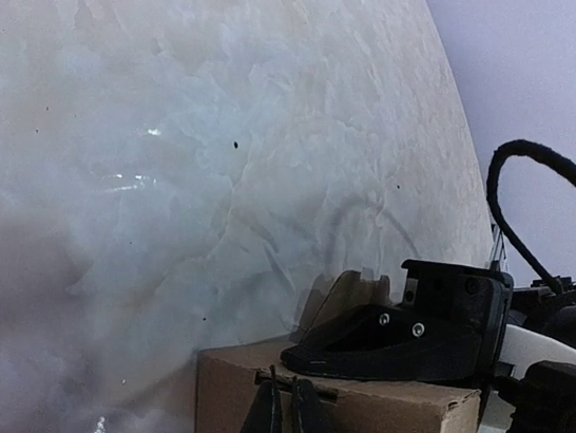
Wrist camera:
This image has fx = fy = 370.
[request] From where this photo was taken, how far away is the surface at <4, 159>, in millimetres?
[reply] About 88 mm.
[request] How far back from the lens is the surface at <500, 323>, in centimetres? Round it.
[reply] About 14 cm.
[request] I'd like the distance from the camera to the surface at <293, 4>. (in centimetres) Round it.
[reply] About 21 cm.
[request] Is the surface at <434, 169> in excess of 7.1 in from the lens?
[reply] Yes.
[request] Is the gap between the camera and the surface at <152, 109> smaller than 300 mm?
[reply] Yes.
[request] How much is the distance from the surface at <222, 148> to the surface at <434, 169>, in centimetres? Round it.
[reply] About 27 cm.
